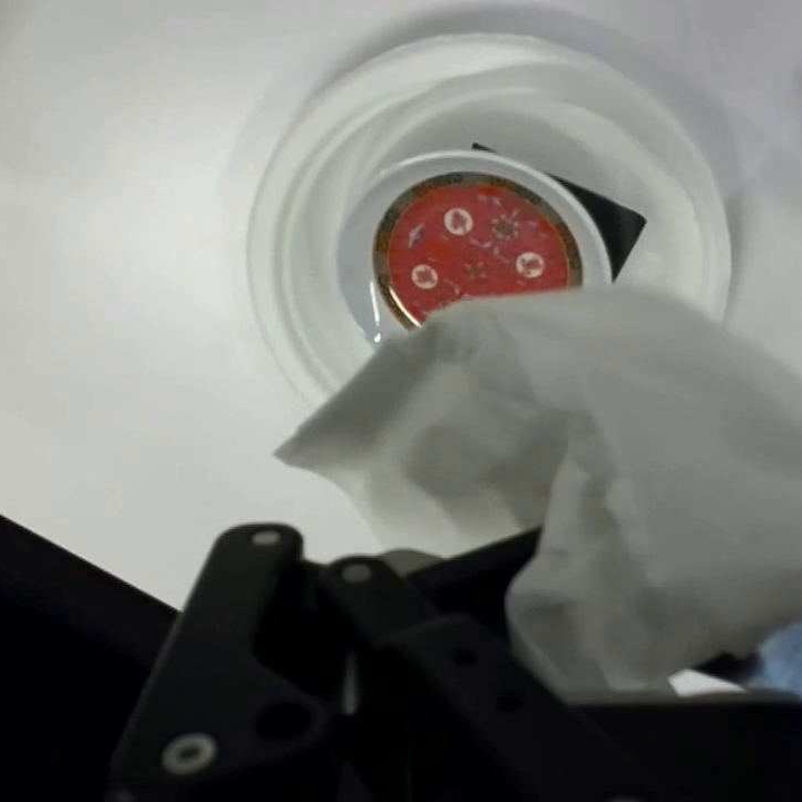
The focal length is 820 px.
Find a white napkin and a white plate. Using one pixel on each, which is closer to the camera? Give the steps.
White napkin: pixel (658, 444), depth ≈ 13.0 cm
White plate: pixel (286, 223), depth ≈ 26.6 cm
Depths: 13.0 < 26.6
Closer: white napkin
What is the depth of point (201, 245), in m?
0.276
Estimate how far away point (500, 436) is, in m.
0.148
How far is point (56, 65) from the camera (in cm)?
24.8
